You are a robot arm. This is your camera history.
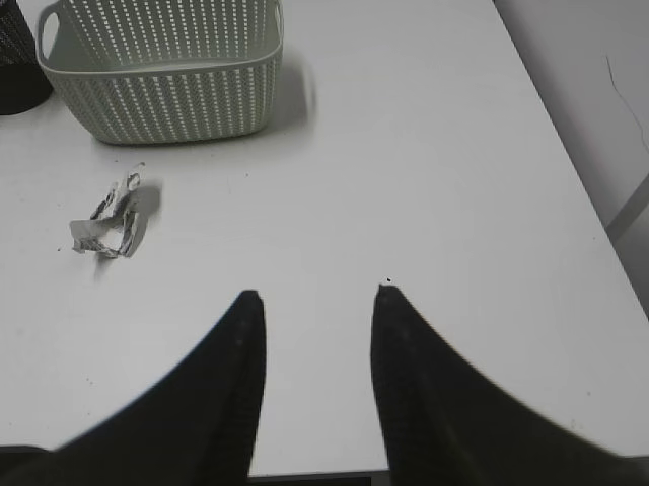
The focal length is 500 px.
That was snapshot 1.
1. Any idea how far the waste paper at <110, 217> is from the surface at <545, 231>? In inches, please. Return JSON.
{"estimate_in": 14.0}
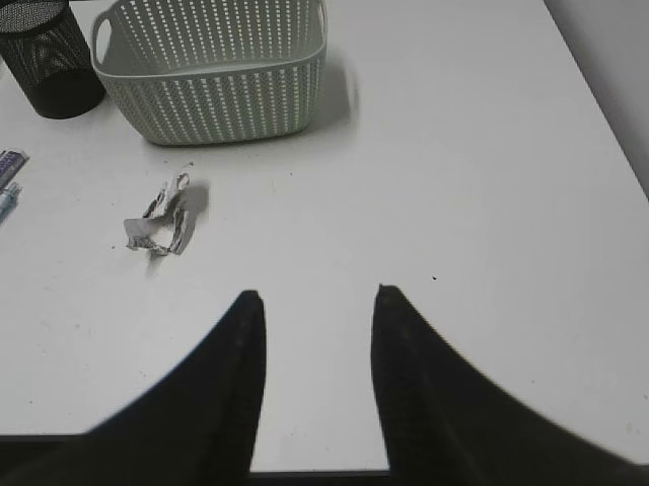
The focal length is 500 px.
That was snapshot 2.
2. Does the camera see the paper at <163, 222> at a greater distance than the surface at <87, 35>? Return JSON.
{"estimate": false}
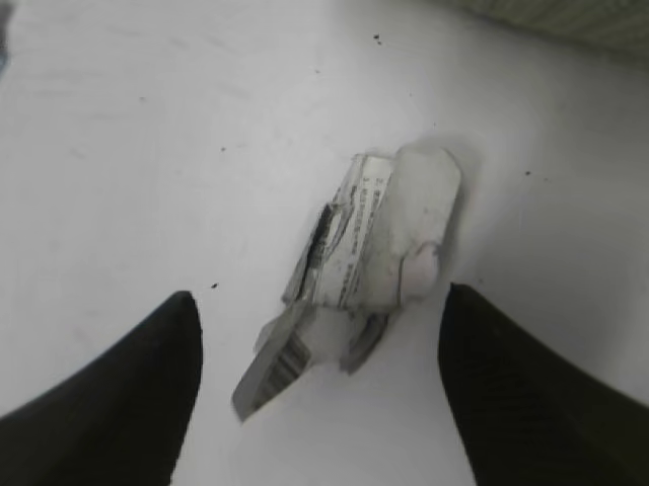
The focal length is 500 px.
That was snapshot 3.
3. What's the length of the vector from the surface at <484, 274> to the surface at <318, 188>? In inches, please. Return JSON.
{"estimate_in": 2.6}
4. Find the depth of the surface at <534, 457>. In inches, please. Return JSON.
{"estimate_in": 3.0}
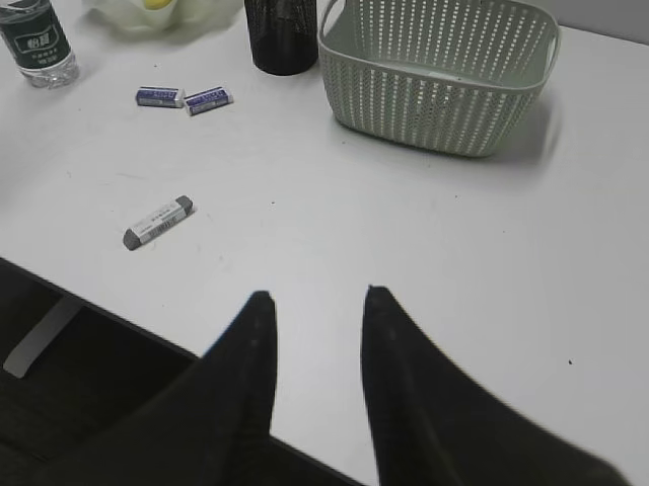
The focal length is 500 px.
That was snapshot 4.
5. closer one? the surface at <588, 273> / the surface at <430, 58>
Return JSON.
{"estimate": "surface at <588, 273>"}
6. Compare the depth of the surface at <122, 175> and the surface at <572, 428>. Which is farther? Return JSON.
{"estimate": "surface at <122, 175>"}
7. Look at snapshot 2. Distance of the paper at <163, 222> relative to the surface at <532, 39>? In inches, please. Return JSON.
{"estimate_in": 17.5}
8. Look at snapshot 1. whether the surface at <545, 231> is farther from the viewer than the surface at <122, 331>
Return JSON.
{"estimate": true}
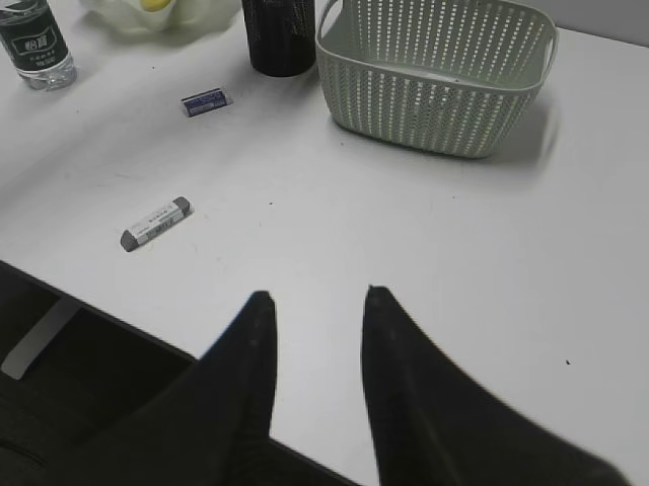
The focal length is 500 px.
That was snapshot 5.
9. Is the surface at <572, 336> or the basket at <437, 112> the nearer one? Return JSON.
{"estimate": "surface at <572, 336>"}
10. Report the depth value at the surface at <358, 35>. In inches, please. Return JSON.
{"estimate_in": 21.1}
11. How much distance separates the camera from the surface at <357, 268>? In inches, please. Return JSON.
{"estimate_in": 15.7}
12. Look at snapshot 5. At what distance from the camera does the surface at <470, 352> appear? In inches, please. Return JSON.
{"estimate_in": 13.9}
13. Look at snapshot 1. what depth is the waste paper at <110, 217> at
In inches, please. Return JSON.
{"estimate_in": 15.8}
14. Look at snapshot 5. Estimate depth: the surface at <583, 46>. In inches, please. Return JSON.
{"estimate_in": 23.1}
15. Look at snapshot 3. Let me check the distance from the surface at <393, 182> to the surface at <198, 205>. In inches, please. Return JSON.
{"estimate_in": 2.8}
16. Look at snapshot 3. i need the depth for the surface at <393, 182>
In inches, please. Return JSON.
{"estimate_in": 6.8}
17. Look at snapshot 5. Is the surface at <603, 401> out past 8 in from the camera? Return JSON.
{"estimate": true}
